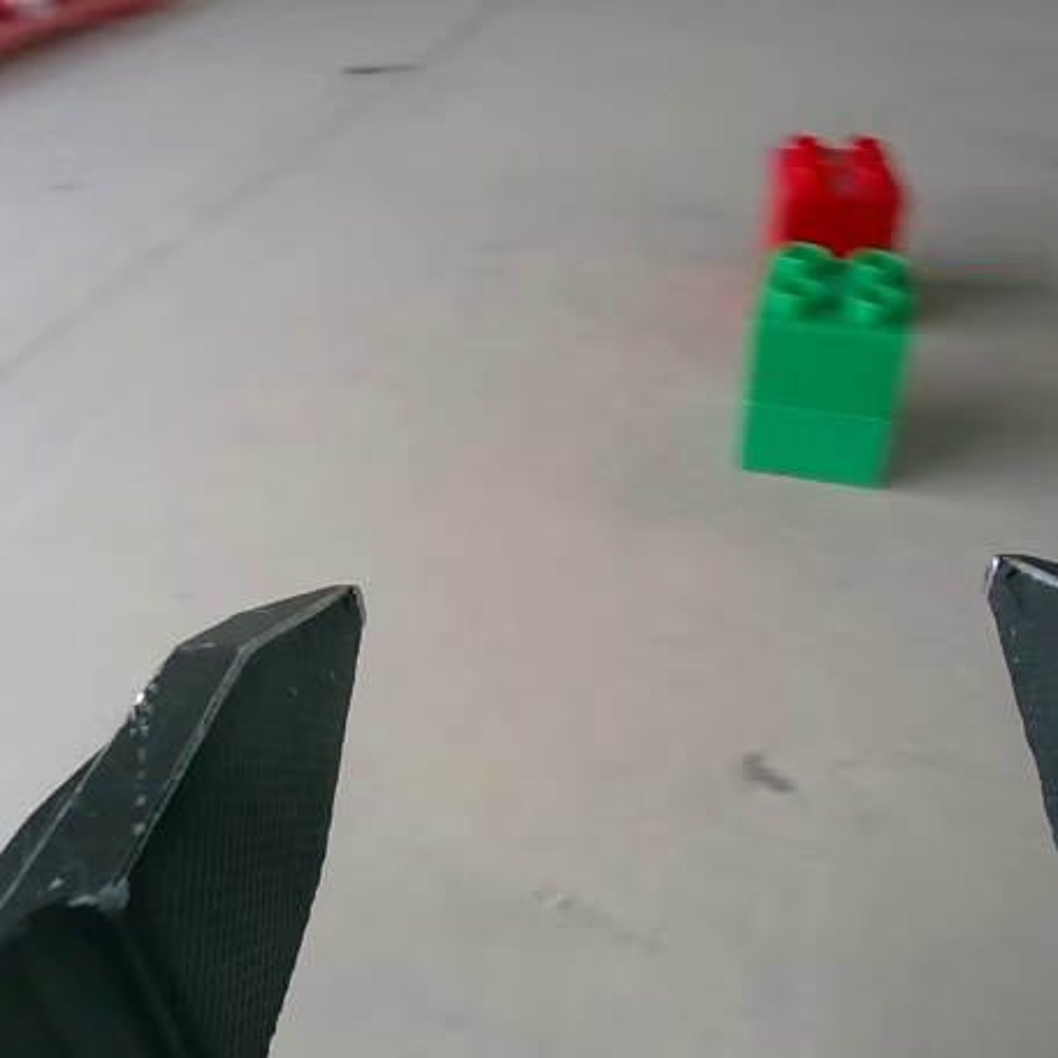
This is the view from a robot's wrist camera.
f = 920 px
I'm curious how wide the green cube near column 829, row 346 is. about 29 mm
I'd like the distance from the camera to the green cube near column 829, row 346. about 182 mm
